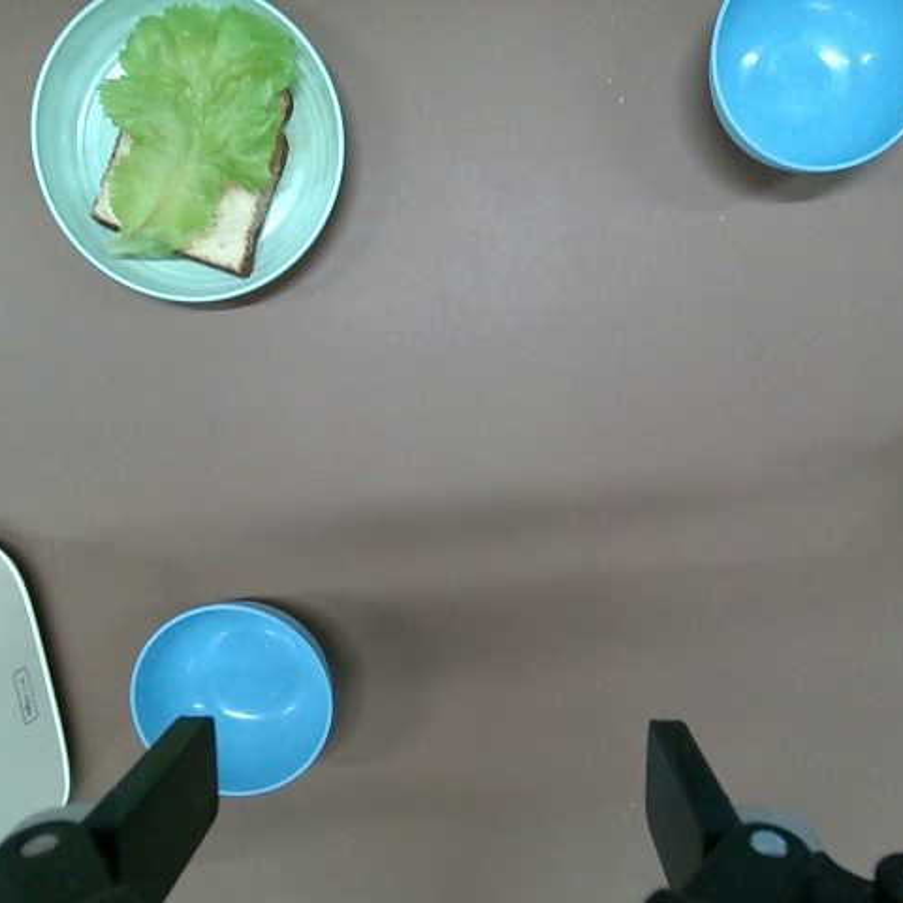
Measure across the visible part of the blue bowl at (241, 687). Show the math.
Actual size ≈ 13.6 cm
Edge pixels: (151, 638), (322, 748)
Size in pixels = √((322 − 151)² + (748 − 638)²) = 203 px
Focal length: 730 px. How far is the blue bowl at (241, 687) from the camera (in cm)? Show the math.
Distance = focal length × actual size ÷ size in pixels = 730 × 13.6 ÷ 203 = 48.9 cm
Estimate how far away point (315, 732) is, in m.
0.503
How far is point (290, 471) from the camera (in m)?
0.518
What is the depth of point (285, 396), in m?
0.510
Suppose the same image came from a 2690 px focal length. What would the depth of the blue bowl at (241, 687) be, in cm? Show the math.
Distance = focal length × actual size ÷ size in pixels = 2690 × 13.6 ÷ 203 = 180.2 cm
